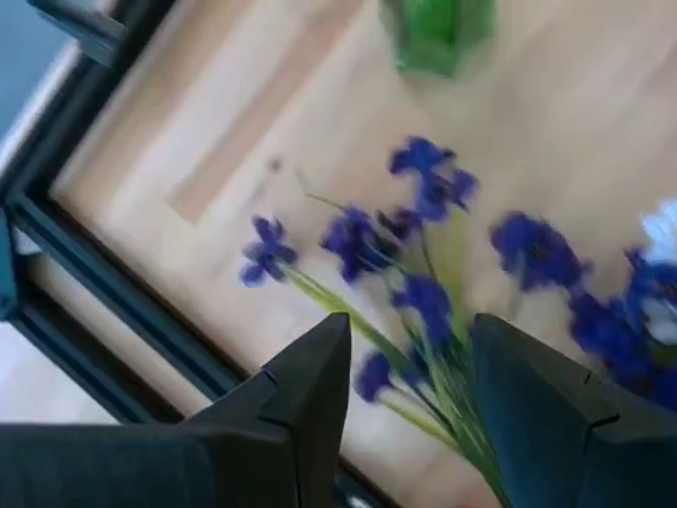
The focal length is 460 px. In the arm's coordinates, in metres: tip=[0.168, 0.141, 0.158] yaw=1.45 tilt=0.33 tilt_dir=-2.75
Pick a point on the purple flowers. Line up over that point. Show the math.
Purple flowers: at (425, 301)
Spot straight below the gripper: (439, 274)
Offset right in the picture ≈ -0.007 m
Offset up in the picture ≈ -0.015 m
Picture right, in the arm's axes = (cos(yaw), sin(yaw)) = (cos(1.45), sin(1.45)) = (0.121, 0.993)
Picture up, in the arm's axes = (-sin(yaw), cos(yaw)) = (-0.993, 0.121)
Move = offset right × picture right + offset up × picture up = -0.007 × (0.121, 0.993) + (-0.015) × (-0.993, 0.121) = (0.014, -0.009) m
New position = tip + move = (0.168, 0.141) + (0.014, -0.009) = (0.182, 0.132) m
Distance to move = √(0.014² + (-0.009)²) = 0.017 m
Lined up before moving (within 0.02 m)? 0.017 < 0.02, so yes
